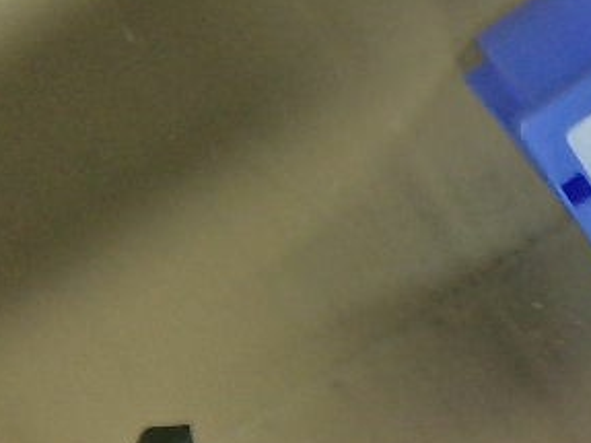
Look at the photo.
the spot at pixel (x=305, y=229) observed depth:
447 millimeters.
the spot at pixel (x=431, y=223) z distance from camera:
448 millimeters.
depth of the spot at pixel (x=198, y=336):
464 millimeters.
